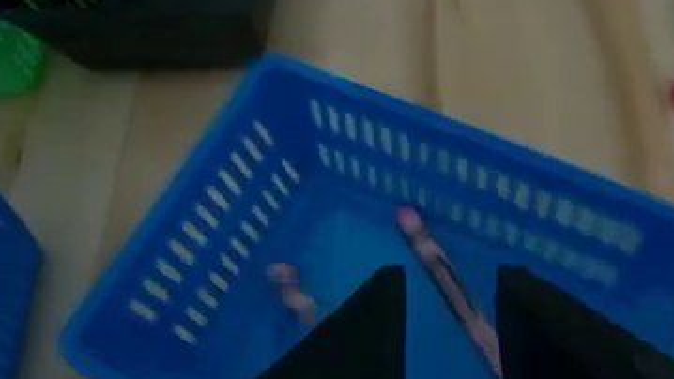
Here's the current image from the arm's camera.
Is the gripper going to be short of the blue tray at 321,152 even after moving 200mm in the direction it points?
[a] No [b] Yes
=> a
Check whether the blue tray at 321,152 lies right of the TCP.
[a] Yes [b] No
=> b
